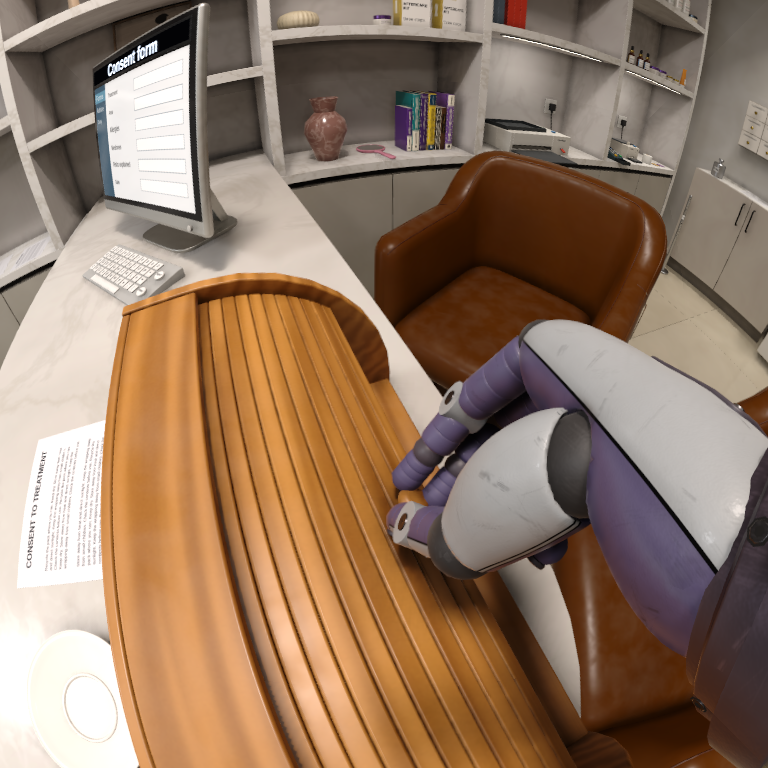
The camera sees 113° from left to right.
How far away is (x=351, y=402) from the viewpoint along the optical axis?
24.0 centimetres

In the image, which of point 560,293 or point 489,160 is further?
point 560,293

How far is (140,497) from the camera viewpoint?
156 millimetres

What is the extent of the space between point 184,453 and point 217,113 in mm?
1484

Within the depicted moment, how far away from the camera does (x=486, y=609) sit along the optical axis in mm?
167

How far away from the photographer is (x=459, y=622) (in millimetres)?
152

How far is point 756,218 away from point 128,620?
9.244 feet

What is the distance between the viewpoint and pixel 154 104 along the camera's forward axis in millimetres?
458

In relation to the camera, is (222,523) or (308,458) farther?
(308,458)

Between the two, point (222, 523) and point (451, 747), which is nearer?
point (451, 747)

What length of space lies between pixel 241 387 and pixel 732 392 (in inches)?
85.86

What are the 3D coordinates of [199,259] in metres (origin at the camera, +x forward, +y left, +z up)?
(0.661, 0.354, 0.239)

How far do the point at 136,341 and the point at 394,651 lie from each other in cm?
24.6

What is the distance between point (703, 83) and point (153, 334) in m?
3.435

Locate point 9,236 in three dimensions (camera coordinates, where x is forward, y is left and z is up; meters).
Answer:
(0.978, 1.540, 0.606)

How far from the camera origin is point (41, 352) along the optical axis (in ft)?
1.636

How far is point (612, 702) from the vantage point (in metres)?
0.385

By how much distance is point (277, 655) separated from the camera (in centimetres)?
12.4

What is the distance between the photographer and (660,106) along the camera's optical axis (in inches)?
61.26

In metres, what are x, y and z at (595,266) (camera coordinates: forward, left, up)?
(0.956, -0.601, 0.334)

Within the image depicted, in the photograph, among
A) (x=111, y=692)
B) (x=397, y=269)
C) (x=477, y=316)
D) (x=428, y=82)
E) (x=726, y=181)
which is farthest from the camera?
(x=726, y=181)

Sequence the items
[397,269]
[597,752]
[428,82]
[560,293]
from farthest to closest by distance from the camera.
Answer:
1. [428,82]
2. [560,293]
3. [397,269]
4. [597,752]

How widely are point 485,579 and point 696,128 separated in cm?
331.6
